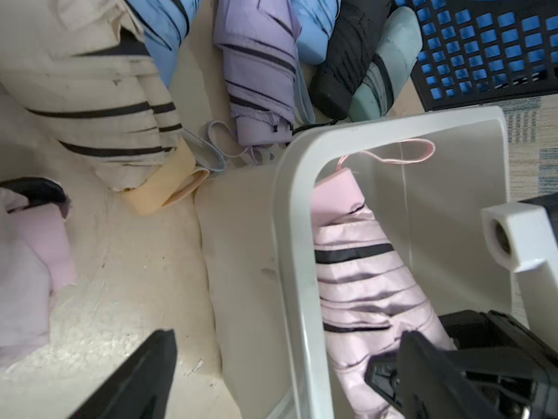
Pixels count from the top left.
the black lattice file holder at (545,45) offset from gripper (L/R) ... right: 29.7cm
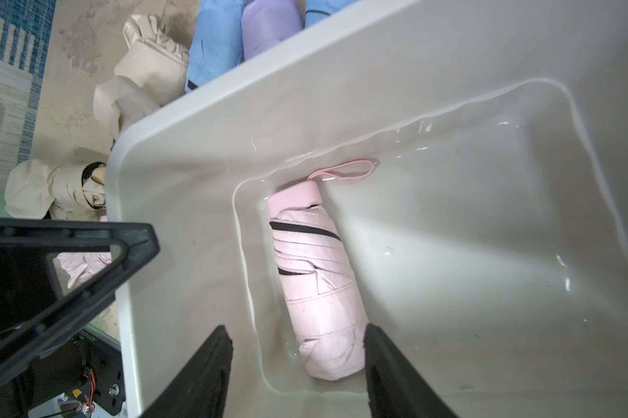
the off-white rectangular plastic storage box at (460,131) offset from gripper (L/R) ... right: 13.8cm
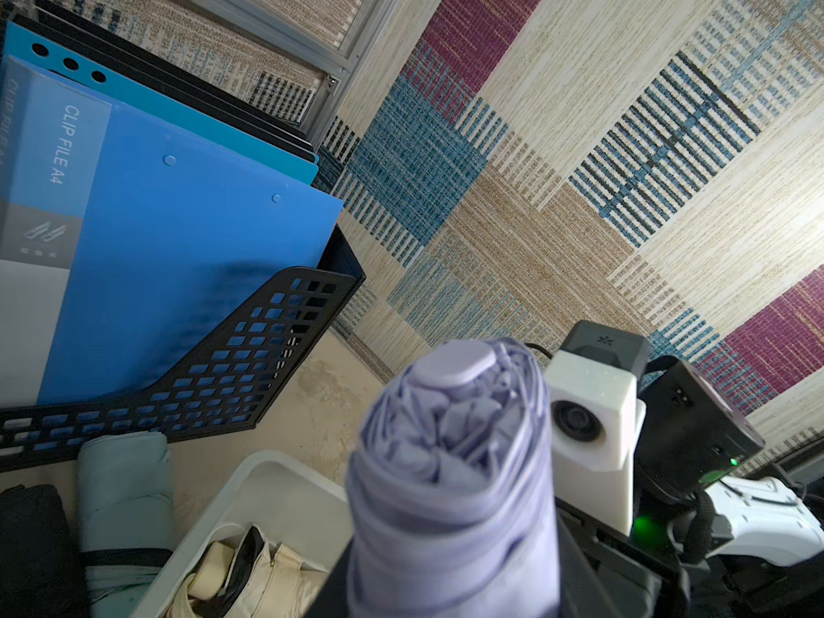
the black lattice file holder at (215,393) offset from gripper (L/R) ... left: 27.2cm
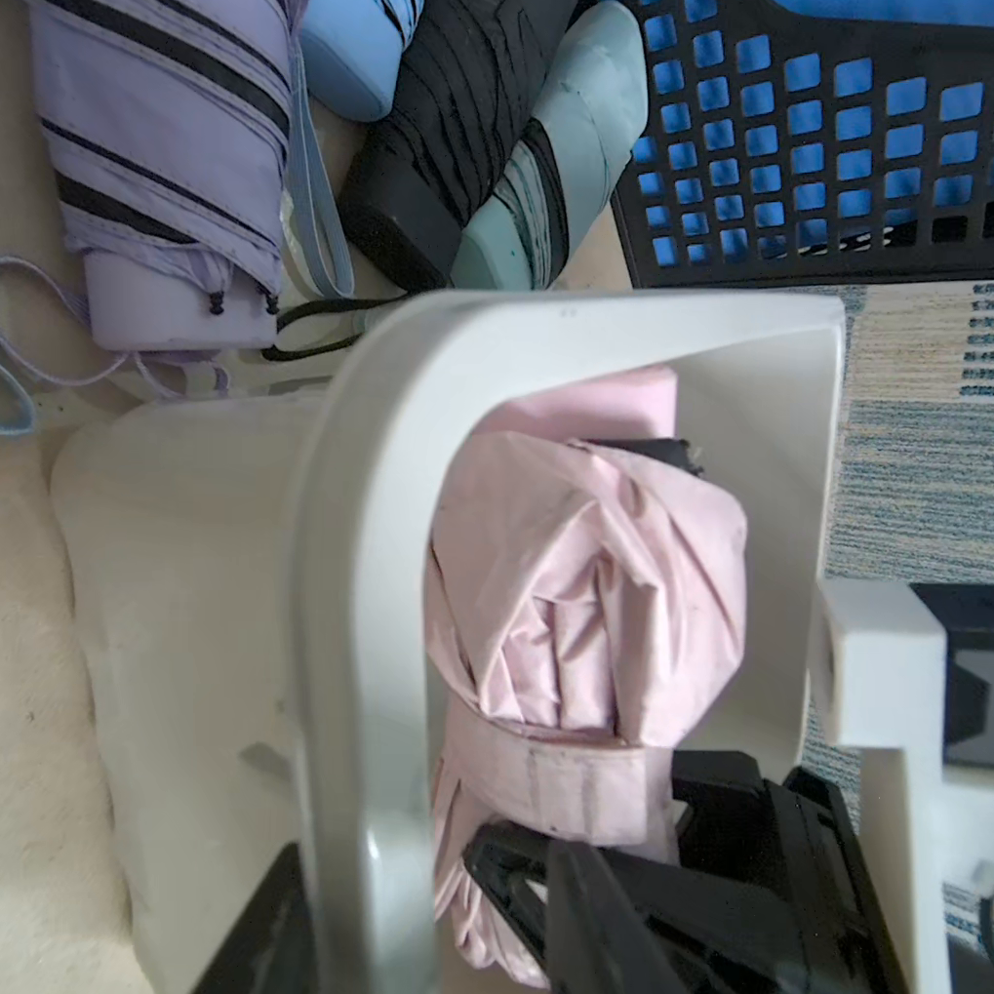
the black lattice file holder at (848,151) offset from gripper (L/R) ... right: 19.9cm
